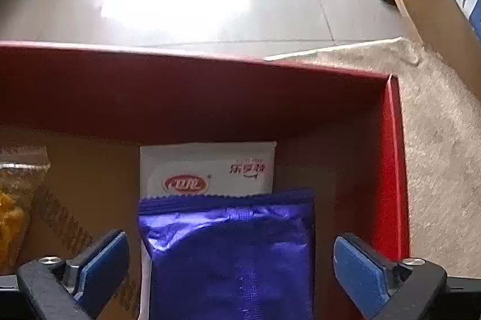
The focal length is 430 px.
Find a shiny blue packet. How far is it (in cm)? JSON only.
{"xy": [229, 270], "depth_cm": 16.2}
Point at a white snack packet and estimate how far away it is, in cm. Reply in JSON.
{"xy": [206, 167], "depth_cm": 21.6}
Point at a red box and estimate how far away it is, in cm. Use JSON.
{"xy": [143, 75], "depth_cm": 21.3}
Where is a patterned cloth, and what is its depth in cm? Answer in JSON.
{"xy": [464, 167], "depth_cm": 23.5}
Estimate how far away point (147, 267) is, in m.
0.174
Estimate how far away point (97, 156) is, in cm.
24.5
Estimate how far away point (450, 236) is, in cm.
20.8
